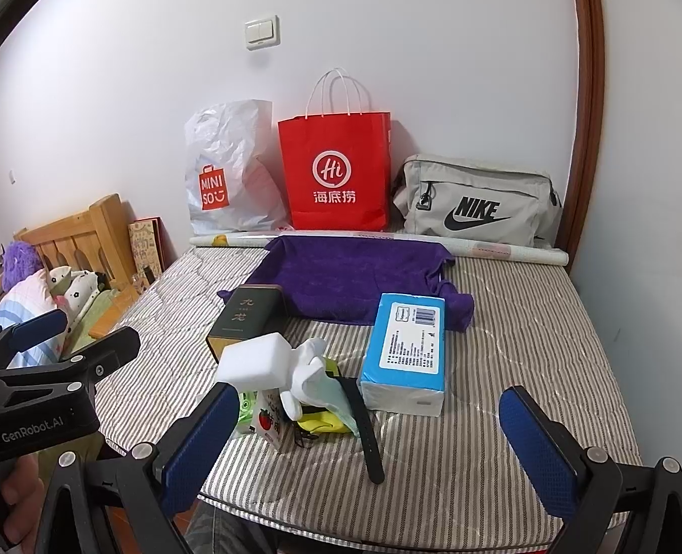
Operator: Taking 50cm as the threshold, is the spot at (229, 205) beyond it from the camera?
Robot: Yep
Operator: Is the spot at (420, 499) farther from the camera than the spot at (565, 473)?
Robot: Yep
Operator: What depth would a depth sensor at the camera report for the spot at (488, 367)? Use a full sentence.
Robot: Relative to the camera, the spot at (488, 367) sits at a depth of 37.3cm.
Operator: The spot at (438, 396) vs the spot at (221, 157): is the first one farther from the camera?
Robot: Nope
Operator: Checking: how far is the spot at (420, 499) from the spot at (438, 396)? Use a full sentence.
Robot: The spot at (438, 396) lies at a distance from the spot at (420, 499) of about 11.2cm.
